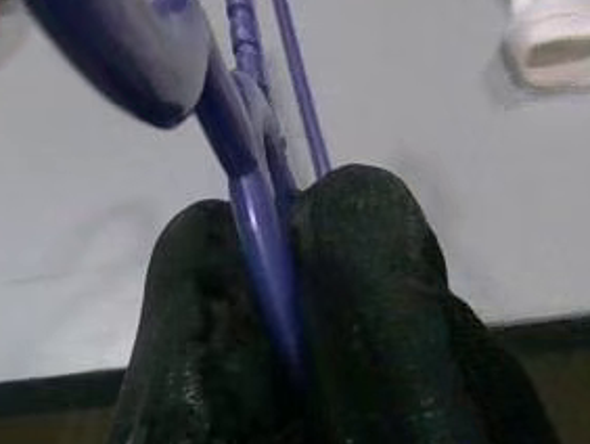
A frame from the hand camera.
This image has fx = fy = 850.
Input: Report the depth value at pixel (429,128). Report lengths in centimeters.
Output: 28.2 cm, roughly.
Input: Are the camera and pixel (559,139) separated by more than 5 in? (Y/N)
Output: Y
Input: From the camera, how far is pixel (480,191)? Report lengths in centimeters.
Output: That's 25.7 cm.
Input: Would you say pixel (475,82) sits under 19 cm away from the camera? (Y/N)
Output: N
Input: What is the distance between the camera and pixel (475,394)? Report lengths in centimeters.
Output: Around 6.4 cm.
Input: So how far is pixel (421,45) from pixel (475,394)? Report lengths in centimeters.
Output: Roughly 26.9 cm.
